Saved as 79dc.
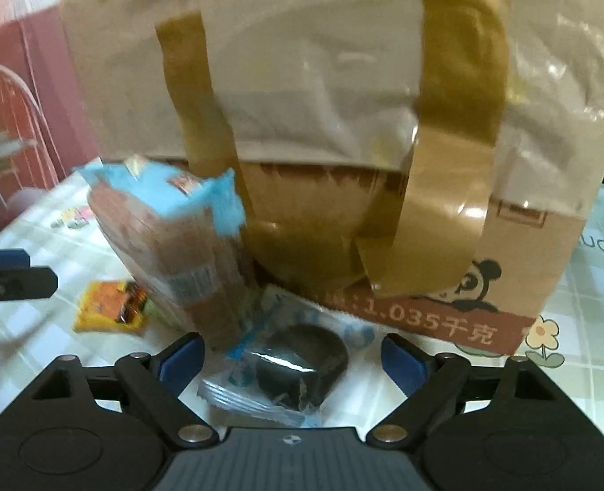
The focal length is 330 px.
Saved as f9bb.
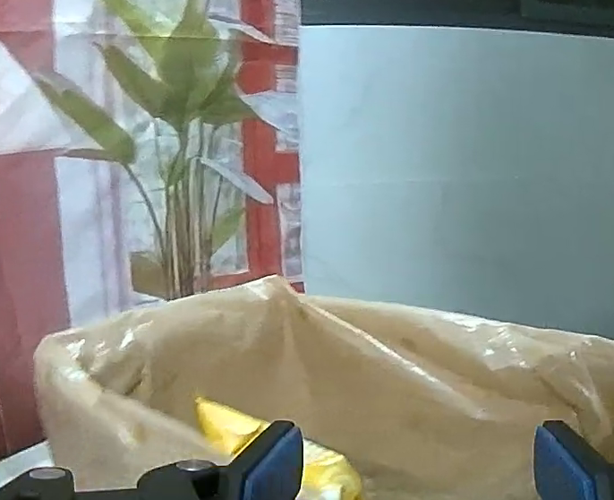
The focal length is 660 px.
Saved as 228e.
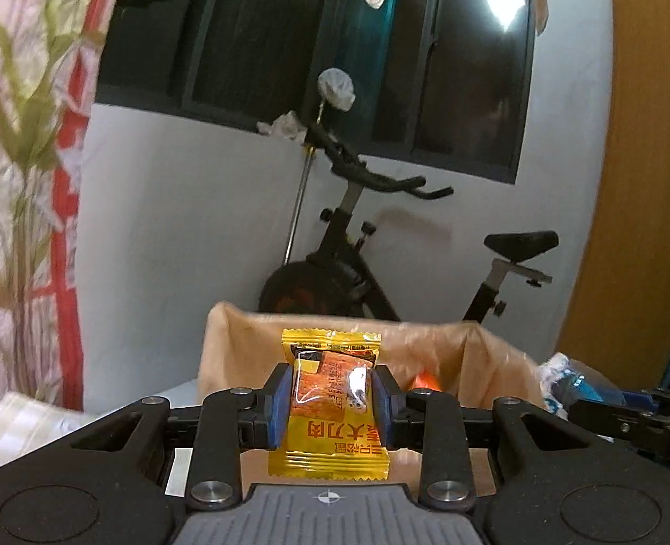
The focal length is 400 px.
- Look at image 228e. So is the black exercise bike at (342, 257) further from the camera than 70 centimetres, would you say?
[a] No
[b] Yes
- b
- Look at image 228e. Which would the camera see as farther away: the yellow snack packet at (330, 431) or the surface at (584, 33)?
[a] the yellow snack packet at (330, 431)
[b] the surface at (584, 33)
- b
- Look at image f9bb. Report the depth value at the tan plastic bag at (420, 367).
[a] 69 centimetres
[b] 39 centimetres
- b
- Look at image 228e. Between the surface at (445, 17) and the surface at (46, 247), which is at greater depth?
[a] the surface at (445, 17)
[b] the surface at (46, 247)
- a
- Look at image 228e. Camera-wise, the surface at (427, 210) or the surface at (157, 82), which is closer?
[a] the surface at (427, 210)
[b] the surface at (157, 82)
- b
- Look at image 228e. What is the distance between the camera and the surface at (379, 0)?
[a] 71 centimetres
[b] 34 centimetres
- a
